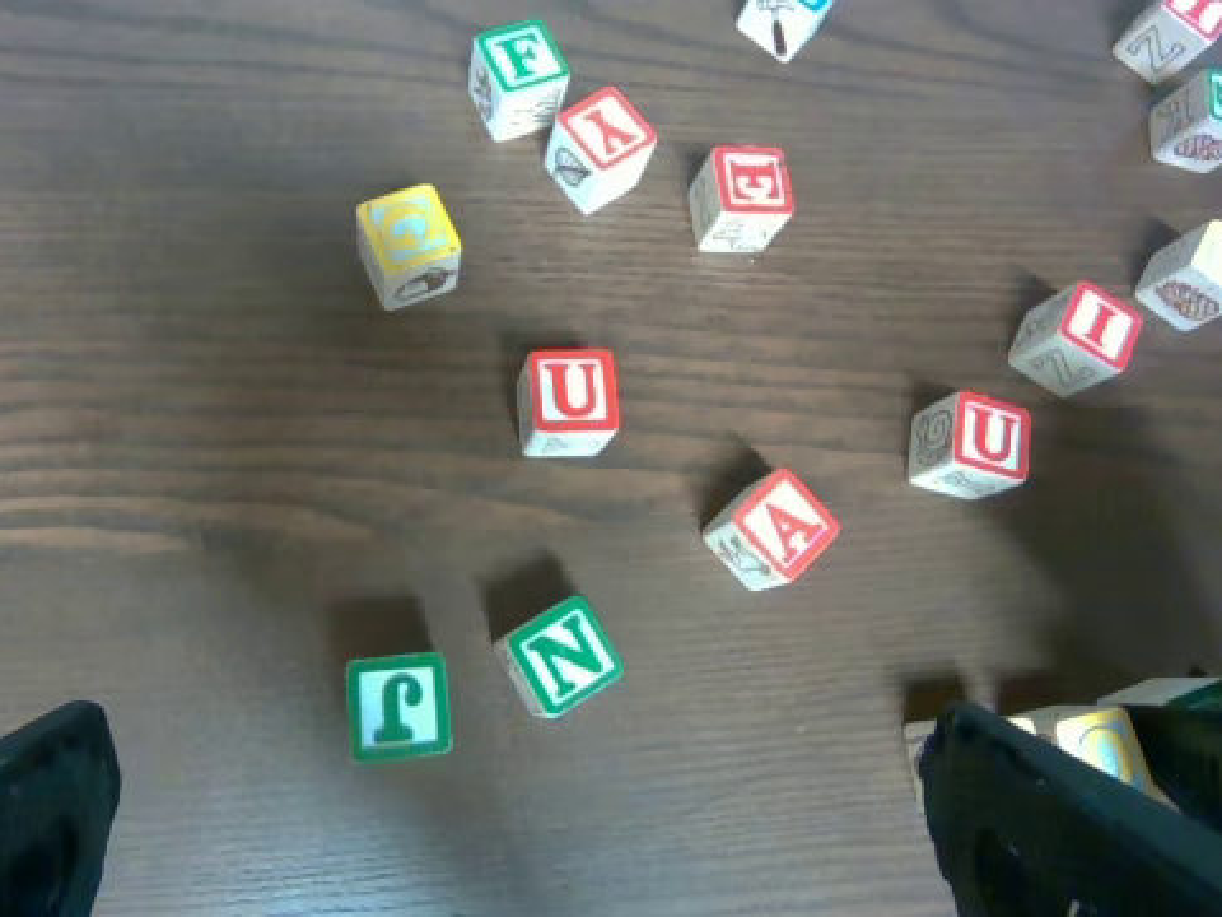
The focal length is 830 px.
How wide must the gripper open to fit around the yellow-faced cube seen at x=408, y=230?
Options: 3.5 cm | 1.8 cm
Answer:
3.5 cm
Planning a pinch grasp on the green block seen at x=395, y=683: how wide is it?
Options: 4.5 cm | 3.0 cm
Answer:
3.0 cm
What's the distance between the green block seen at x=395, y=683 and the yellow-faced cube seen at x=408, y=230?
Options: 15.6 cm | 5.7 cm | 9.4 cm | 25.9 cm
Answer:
15.6 cm
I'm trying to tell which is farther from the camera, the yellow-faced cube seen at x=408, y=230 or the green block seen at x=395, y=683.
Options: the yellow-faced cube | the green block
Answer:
the yellow-faced cube
